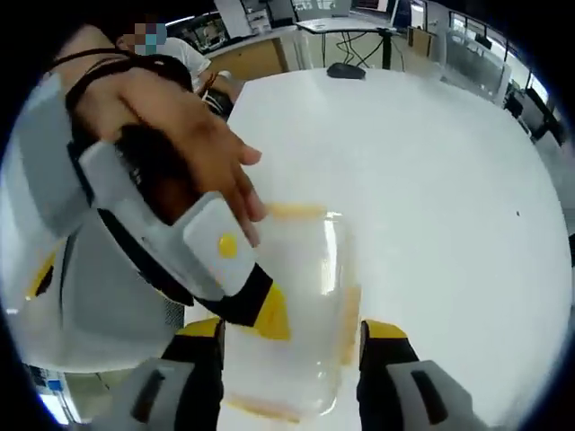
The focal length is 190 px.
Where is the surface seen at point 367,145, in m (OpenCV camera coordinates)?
(0.124, -0.129, 0.257)

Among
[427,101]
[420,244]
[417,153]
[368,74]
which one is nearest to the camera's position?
[420,244]

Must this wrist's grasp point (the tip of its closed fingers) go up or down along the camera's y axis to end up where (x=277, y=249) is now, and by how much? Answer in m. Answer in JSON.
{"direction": "up", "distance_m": 0.029}

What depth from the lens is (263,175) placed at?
0.271m

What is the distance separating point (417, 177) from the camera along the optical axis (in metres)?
0.222

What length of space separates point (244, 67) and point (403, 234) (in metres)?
1.676

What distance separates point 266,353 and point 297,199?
0.194 metres

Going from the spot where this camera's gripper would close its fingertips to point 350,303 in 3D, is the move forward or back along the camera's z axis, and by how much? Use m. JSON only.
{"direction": "forward", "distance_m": 0.058}

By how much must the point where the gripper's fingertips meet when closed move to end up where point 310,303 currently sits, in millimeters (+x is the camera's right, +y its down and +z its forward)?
(13, 28, 66)

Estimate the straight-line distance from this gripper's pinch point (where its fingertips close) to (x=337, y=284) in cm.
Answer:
8.1

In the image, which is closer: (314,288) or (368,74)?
(314,288)

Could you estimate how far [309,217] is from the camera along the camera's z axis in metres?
0.232

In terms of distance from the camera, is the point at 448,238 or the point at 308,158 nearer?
the point at 448,238

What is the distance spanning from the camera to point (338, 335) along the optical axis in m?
0.175

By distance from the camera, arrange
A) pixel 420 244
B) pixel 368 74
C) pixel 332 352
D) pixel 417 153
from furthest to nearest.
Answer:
1. pixel 368 74
2. pixel 417 153
3. pixel 420 244
4. pixel 332 352

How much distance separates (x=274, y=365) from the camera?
6.82 inches

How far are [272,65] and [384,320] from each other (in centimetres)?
180.8

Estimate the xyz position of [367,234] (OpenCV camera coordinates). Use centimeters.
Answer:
(9.3, 0.9, 21.0)

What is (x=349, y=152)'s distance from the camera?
25.7 cm

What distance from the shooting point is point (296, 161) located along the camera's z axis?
0.269 m

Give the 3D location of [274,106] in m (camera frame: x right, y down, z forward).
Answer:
(-0.029, -0.257, 0.342)

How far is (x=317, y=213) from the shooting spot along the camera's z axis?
232 mm

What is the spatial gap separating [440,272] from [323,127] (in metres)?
0.282

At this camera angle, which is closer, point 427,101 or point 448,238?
point 448,238

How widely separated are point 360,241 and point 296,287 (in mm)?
90

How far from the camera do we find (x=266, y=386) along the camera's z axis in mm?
163

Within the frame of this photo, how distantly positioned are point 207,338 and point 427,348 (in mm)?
231
